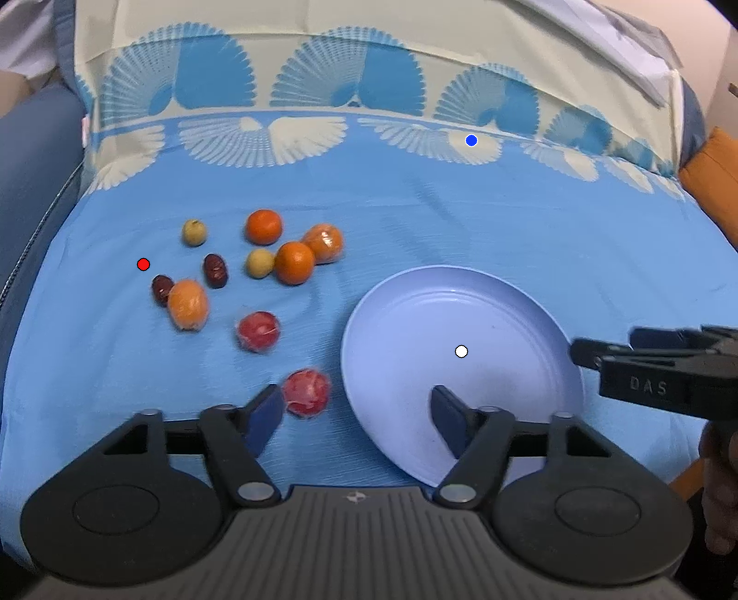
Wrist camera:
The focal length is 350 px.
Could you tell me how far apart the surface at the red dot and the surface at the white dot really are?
~314 millimetres
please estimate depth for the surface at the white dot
~274 millimetres
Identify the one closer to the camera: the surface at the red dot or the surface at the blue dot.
the surface at the red dot
